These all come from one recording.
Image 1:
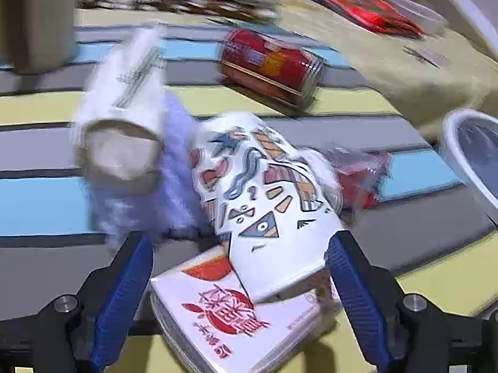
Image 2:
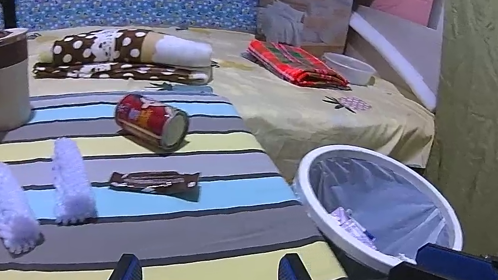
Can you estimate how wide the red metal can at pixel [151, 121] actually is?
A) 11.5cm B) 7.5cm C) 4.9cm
C)
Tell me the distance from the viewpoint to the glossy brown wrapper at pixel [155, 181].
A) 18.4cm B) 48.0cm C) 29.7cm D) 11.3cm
C)
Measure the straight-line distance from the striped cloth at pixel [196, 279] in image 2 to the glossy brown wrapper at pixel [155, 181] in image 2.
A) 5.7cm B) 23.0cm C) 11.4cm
C)
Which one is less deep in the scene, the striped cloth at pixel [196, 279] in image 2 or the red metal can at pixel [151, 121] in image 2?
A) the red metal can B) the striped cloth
B)
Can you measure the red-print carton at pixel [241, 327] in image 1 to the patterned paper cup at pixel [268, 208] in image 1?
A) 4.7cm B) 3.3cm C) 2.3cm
A)
